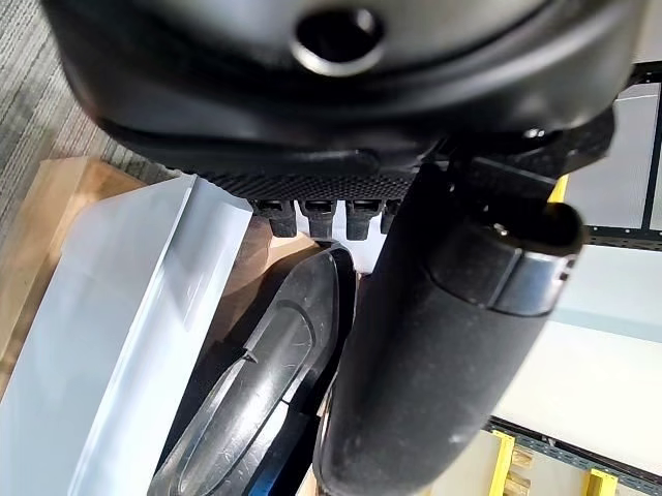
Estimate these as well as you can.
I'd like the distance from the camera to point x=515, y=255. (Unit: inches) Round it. 2 inches
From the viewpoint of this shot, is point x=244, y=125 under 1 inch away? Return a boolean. false
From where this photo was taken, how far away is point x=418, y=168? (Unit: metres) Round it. 0.07 metres
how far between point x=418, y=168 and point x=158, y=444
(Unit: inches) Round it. 7 inches
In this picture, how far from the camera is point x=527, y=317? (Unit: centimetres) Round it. 6 centimetres
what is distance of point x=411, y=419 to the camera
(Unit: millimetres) 74 millimetres
